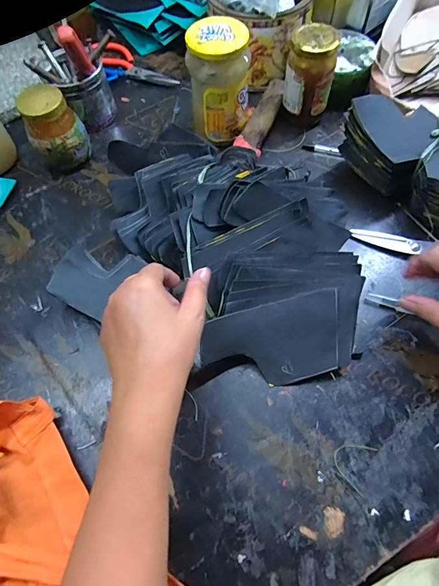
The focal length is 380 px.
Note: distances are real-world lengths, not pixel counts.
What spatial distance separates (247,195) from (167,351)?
0.675 ft

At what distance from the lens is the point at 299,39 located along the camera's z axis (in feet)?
1.495

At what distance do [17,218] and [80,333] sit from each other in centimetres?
19.9

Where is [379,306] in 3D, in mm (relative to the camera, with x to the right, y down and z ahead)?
(174, 15, 408)

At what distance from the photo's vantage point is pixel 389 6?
0.562 meters

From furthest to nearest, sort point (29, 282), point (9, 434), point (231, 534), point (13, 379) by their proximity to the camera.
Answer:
point (29, 282)
point (13, 379)
point (9, 434)
point (231, 534)

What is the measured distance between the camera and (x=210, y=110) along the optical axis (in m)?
0.485

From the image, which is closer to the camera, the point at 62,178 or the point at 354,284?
the point at 354,284

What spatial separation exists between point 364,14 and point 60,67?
44.5cm

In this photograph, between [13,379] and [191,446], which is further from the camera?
[13,379]

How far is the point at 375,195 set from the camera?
47.9 cm

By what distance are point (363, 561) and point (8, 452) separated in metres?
0.326

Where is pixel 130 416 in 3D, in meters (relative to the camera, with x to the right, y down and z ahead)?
(-0.061, 0.084, 0.258)

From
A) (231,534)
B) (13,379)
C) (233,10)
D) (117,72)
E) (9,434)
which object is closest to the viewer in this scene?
(231,534)

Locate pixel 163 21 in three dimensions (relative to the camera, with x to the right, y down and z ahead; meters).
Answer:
(-0.091, -0.445, 0.616)

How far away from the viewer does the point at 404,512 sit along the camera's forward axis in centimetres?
31.7

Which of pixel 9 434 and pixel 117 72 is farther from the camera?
pixel 117 72

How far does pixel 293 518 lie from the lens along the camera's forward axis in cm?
32.0

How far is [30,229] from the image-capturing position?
0.484 m

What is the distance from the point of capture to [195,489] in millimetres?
336

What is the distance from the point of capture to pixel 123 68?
2.050ft

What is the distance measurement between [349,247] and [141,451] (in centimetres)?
32.7

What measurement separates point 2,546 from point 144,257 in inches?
11.44
